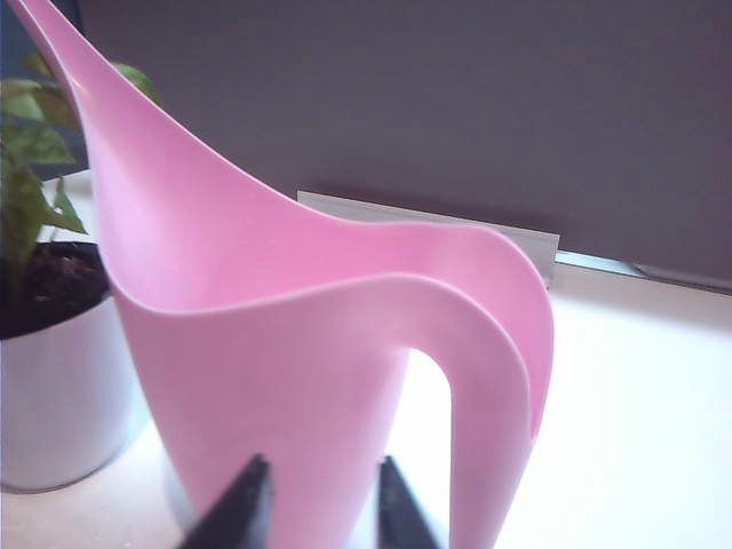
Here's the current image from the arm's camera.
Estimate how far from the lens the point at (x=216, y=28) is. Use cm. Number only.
72.2
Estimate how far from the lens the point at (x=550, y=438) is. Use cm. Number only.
39.5
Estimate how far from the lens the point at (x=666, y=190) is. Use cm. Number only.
59.7
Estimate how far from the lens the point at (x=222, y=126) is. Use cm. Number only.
78.7
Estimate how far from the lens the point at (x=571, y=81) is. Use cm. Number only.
58.5
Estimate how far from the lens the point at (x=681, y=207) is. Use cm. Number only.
59.8
